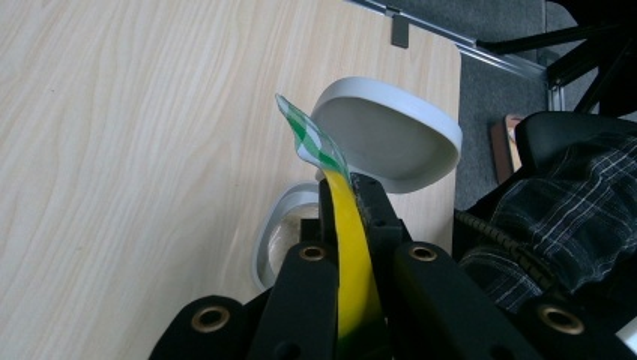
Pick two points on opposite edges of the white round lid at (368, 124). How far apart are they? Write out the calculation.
Actual span ~ 7.2 cm
Opposite edges: (321, 98), (449, 170)
Apparent span = sqrt((449 - 321)**2 + (170 - 98)**2) = 147 px
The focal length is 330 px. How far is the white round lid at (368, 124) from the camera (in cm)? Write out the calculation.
Distance from the camera = focal length * actual span / apparent span = 330 * 7.2 / 147 = 16.2 cm
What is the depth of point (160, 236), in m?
0.266
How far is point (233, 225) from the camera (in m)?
0.282
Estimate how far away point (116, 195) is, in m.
0.266
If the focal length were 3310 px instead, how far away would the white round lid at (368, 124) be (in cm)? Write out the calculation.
Distance from the camera = focal length * actual span / apparent span = 3310 * 7.2 / 147 = 162.1 cm
